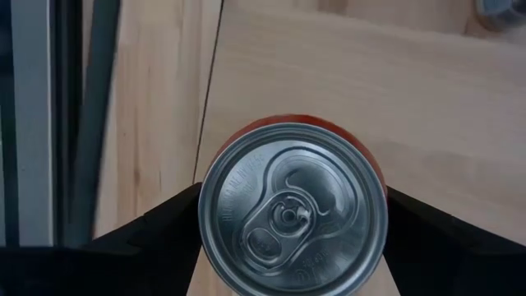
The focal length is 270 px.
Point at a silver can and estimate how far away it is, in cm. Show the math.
Pixel: (292, 205)
Endpoints: (199, 205), (386, 205)
Apparent size = 386 − 199 = 187 px
True size ≈ 5.7 cm
Distance from the camera = focal length × true size / apparent size = 270 × 5.7 / 187 = 8.2 cm
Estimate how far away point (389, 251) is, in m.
0.09
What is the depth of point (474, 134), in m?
0.22
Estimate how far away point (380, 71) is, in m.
0.22
